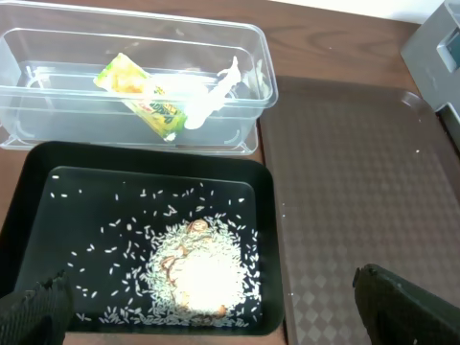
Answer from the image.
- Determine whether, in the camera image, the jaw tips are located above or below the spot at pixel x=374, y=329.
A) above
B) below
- A) above
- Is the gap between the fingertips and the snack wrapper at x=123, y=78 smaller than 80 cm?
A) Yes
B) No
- A) Yes
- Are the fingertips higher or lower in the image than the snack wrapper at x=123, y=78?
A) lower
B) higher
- A) lower
